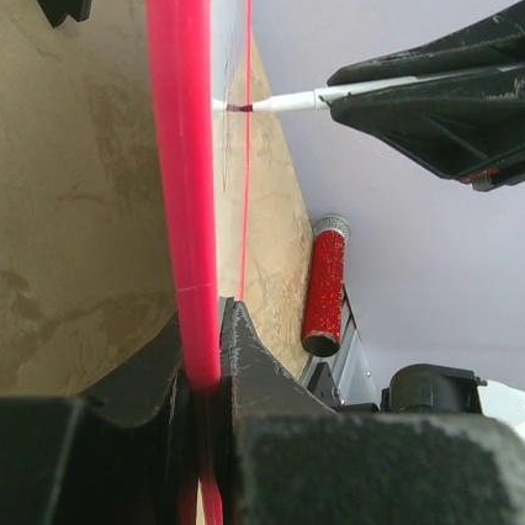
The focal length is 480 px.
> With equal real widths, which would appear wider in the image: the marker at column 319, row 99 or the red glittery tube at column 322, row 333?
the marker
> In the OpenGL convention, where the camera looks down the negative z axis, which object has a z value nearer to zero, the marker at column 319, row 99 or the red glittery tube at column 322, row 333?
the marker
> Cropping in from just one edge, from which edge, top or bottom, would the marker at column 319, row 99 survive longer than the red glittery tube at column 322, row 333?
bottom
